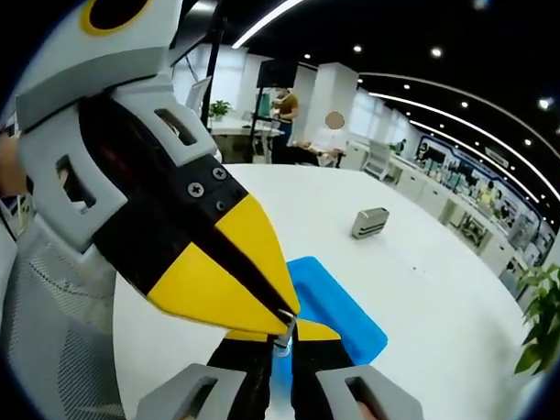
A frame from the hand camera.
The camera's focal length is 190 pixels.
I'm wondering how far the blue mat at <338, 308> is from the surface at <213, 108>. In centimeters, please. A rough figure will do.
Approximately 311 centimeters
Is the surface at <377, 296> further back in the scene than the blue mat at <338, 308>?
Yes
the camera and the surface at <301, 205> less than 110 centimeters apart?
Yes
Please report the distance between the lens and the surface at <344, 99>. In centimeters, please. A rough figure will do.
Approximately 352 centimeters
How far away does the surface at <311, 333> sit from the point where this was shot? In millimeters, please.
Approximately 77 millimeters
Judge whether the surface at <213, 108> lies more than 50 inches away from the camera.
Yes
